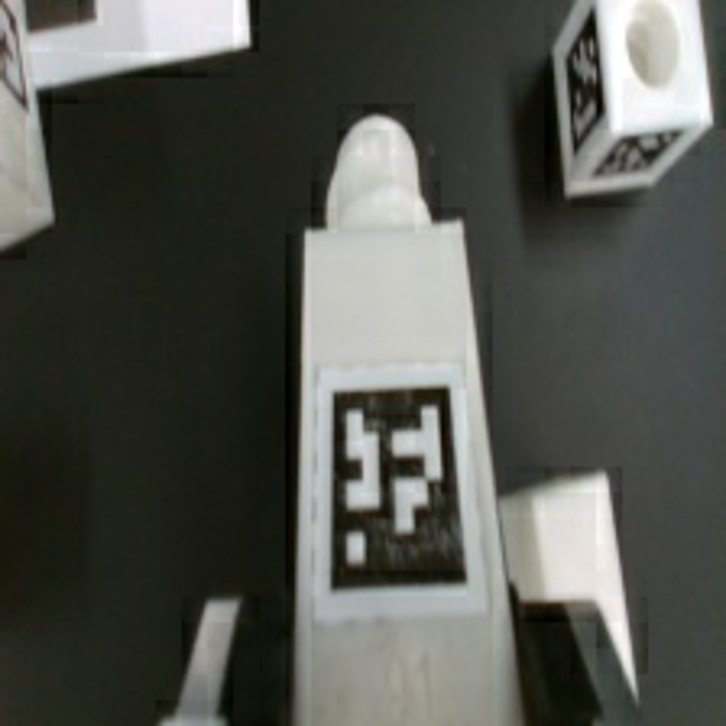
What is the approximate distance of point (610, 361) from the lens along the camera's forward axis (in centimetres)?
17.0

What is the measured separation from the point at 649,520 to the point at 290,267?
0.12 m

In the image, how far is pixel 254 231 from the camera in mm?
168

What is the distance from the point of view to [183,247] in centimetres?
16.6

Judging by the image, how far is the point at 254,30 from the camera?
0.17m

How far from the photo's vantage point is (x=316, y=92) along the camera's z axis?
17.3 cm

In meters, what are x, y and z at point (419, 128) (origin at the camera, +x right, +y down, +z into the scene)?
(0.017, -0.044, 0.174)

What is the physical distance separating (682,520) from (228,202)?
15.9 cm

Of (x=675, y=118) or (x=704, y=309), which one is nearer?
(x=675, y=118)

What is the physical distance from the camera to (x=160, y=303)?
0.538 ft

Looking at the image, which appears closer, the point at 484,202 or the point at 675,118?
the point at 675,118

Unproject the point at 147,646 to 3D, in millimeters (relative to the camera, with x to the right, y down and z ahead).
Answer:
(-66, 49, 155)

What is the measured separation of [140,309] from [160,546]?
4.2cm

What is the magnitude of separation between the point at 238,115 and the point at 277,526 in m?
0.08

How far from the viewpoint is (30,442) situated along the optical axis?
158 millimetres

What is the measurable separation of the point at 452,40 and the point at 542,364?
0.07 metres

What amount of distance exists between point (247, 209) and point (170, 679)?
85 millimetres

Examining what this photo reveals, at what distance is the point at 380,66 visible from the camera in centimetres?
17.5

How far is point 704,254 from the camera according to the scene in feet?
0.57

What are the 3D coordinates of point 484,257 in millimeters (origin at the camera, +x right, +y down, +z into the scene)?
(39, -19, 171)
